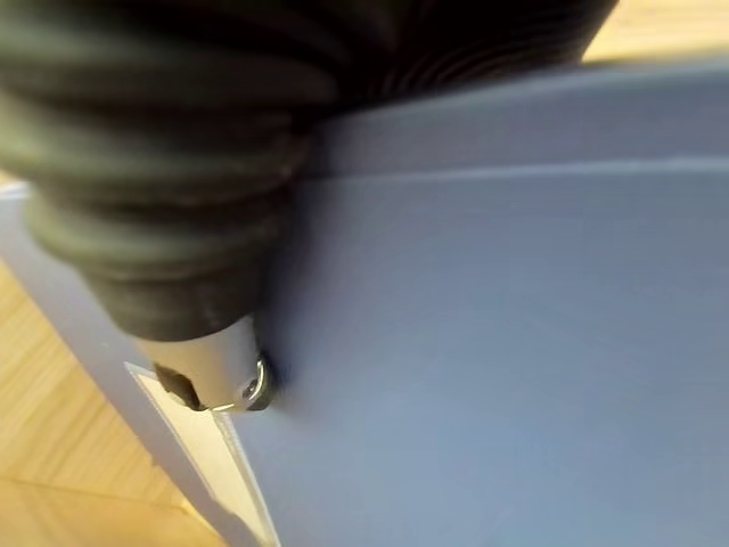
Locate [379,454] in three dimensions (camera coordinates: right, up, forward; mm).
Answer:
(10, -52, 115)

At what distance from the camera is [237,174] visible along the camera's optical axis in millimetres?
65

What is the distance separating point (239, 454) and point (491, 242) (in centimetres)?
12.8

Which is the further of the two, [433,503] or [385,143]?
[433,503]

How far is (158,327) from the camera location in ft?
0.277

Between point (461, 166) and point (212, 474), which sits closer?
point (461, 166)

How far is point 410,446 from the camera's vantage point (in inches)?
4.14

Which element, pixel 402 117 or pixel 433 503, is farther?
pixel 433 503

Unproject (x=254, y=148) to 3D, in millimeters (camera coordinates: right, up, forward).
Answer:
(-17, 26, 65)

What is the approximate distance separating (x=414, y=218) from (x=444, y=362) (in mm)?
35

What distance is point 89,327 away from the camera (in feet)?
0.430

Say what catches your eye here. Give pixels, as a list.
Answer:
- folder (490, 343)

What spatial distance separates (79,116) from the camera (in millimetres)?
54

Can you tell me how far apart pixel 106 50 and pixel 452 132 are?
0.171ft

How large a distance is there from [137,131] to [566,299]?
0.076m

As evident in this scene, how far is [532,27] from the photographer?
70 mm

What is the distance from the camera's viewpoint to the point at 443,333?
80 mm

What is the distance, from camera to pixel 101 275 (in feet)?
0.236
